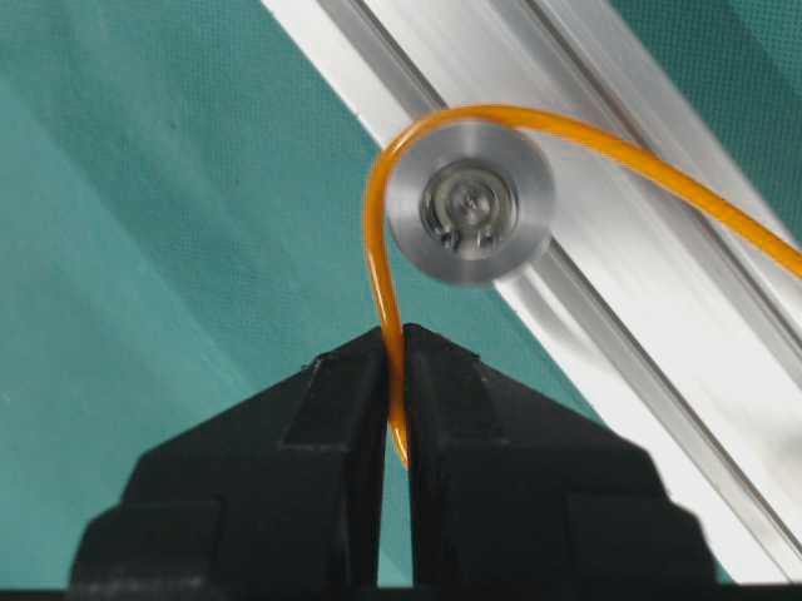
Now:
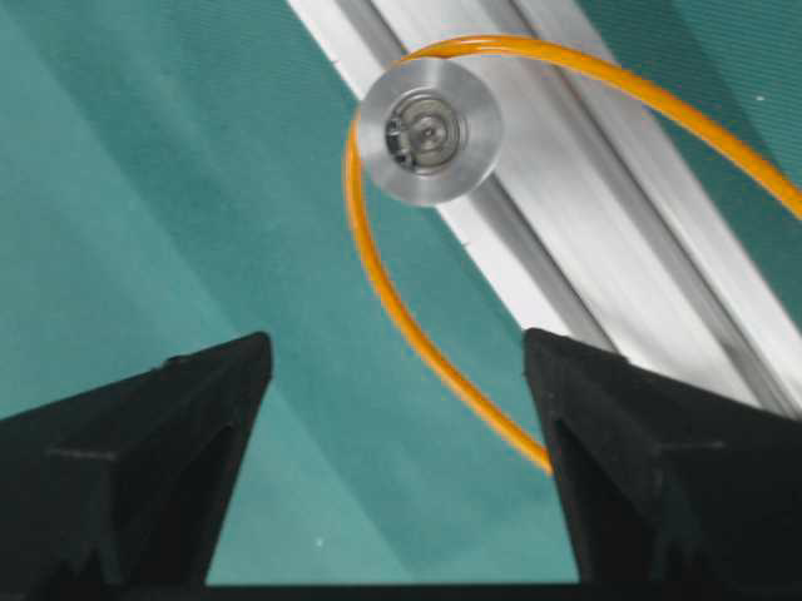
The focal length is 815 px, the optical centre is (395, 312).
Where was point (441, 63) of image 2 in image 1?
[484, 125]
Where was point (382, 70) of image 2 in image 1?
[411, 121]
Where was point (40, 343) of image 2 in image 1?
[52, 416]
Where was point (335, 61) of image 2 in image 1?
[357, 112]
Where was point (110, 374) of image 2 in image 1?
[128, 446]
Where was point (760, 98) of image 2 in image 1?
out of view
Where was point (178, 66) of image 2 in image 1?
[183, 118]
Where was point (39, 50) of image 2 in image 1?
[32, 107]
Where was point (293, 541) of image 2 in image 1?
out of view
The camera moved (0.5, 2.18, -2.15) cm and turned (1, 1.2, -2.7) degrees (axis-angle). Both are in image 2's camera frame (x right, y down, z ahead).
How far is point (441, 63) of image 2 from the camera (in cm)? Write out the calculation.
Match in image 1: (484, 125)
Lens distortion: small
Without the rotation = (484, 125) rotated by (-1, -1.2, 2.7) degrees = (475, 144)
Parallax in y = 144 − 63 = 81 px
Pixels from centre = 144 − 312 = -168 px
Depth = (focal length × move down − pixels from centre × move ahead) ÷ parallax = (815 × 2.18 − (-168) × (-2.15)) ÷ 81 = (1776.7 − 361.2) ÷ 81 = 1415.5 ÷ 81 = 17.5 cm
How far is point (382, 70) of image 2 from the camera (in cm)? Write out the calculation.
Match in image 1: (411, 121)
Lens distortion: small
Without the rotation = (411, 121) rotated by (-1, -1.2, 2.7) degrees = (403, 137)
Parallax in y = 137 − 70 = 67 px
Pixels from centre = 137 − 312 = -175 px
Depth = (focal length × move down − pixels from centre × move ahead) ÷ parallax = (815 × 2.18 − (-175) × (-2.15)) ÷ 67 = (1776.7 − 376.25) ÷ 67 = 1400.45 ÷ 67 = 20.9 cm
